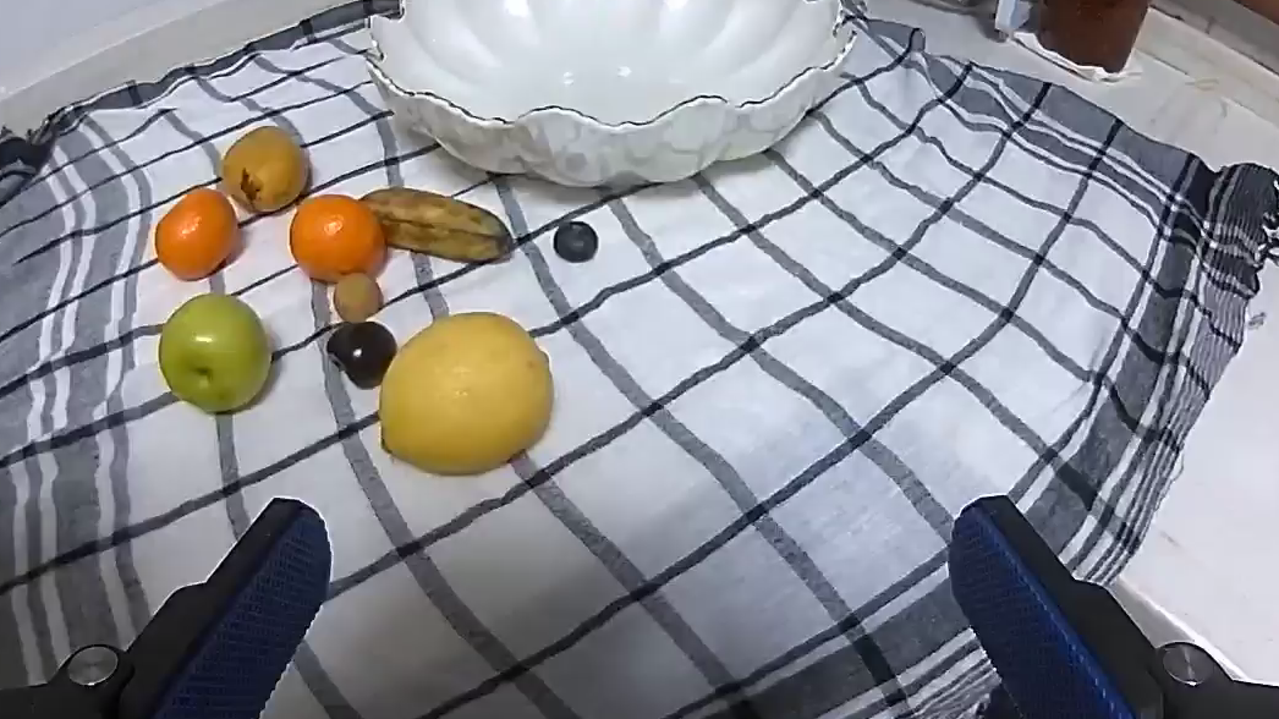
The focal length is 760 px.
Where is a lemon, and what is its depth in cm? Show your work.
Location: (467, 393)
Endpoints: (379, 394), (552, 394)
Size in the image = 552 - 379 = 173 px
True size: about 6.0 cm
Depth = focal length * true size / size in the image = 760 * 6.0 / 173 = 26.4 cm
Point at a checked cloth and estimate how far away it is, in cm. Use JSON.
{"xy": [582, 674], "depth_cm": 21.3}
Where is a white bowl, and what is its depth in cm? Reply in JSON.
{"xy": [576, 67], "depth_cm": 49.8}
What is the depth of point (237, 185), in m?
0.364
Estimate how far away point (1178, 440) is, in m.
0.253
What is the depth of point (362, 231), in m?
0.323
